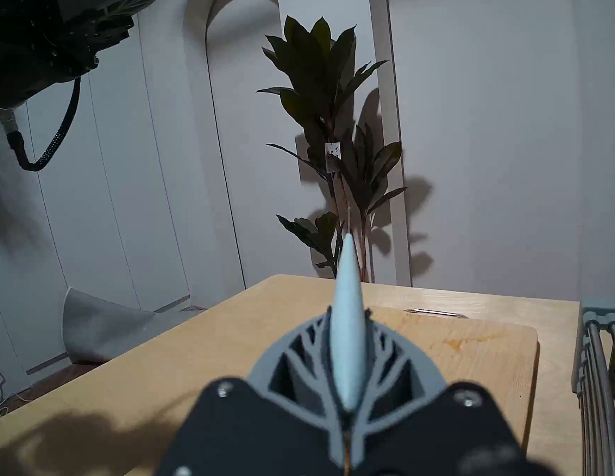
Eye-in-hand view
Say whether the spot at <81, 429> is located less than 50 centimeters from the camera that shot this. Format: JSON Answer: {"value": true}
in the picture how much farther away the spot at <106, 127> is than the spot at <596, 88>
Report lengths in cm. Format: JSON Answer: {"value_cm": 119.8}
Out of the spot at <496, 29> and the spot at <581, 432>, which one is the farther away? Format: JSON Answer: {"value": "spot at <496, 29>"}
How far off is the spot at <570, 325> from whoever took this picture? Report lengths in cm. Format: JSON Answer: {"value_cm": 36.3}
